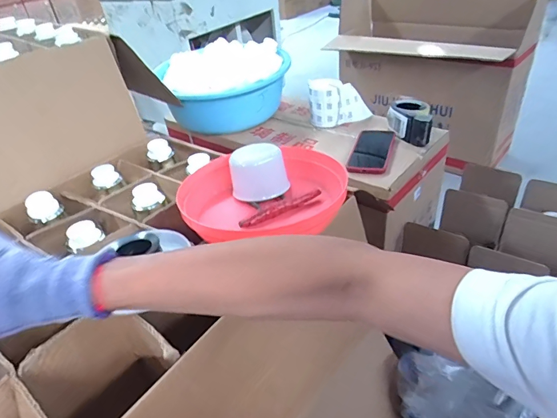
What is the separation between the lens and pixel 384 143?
917 millimetres

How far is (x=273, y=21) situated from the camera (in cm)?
232.1

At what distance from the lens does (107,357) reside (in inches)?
18.46

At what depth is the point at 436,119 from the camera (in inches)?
67.44

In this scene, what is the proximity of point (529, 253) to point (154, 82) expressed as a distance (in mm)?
916

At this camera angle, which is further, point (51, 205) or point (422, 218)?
point (422, 218)

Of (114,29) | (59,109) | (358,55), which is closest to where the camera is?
(59,109)

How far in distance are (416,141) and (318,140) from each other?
0.222 meters

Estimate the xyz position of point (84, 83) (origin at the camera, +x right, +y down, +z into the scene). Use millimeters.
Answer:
(-355, -230, 739)

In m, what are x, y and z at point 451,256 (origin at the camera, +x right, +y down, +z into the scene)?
(0.354, 0.097, 0.827)

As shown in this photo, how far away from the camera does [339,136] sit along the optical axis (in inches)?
37.67

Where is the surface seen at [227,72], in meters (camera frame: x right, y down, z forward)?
(-0.144, -0.385, 1.139)

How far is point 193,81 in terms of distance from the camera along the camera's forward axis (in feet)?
3.653

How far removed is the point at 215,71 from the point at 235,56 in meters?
0.072

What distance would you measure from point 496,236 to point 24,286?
964 mm

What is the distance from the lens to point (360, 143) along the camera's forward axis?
0.930 m

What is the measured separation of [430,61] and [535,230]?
90.5 cm

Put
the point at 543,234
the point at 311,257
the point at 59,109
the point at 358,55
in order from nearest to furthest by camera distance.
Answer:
the point at 311,257
the point at 59,109
the point at 543,234
the point at 358,55

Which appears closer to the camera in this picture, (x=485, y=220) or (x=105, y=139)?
(x=105, y=139)

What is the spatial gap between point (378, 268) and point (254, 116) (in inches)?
32.02

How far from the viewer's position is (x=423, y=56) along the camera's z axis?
153.0 centimetres

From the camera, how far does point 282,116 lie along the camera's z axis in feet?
3.598

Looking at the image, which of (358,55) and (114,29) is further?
(114,29)
